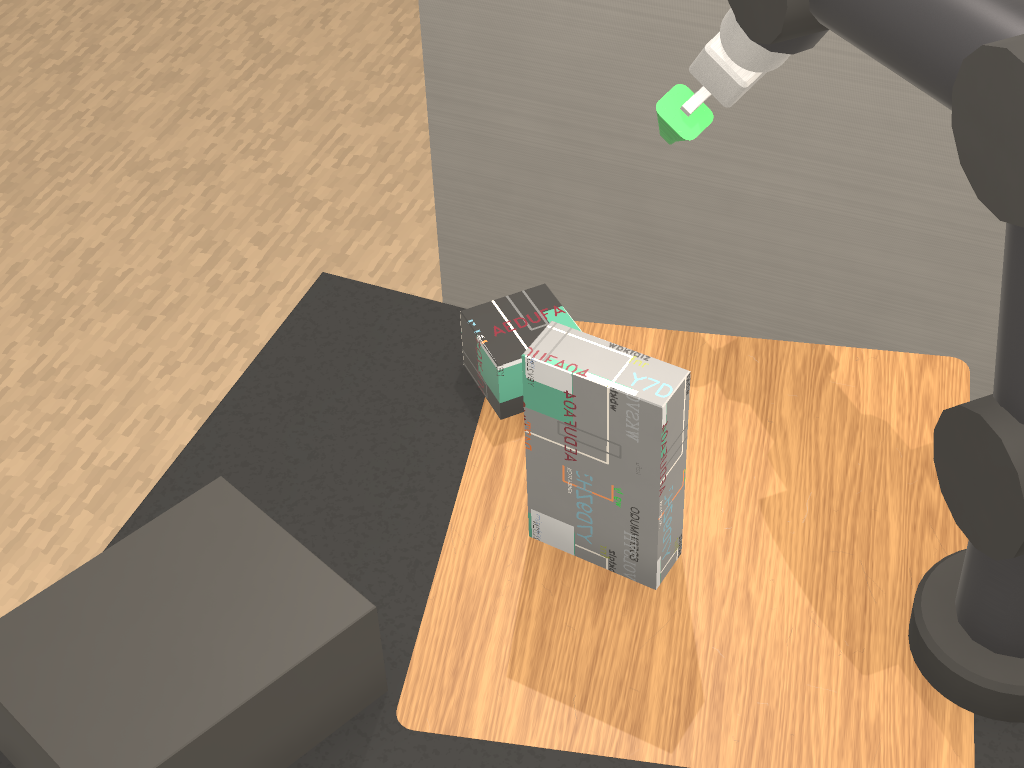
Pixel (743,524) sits 1162 mm from the camera.
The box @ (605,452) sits 1062 mm from the camera.
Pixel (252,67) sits 3230 mm from the camera.
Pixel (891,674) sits 1067 mm from the camera.
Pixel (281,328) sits 1327 mm from the camera.
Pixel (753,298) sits 1508 mm from the camera.
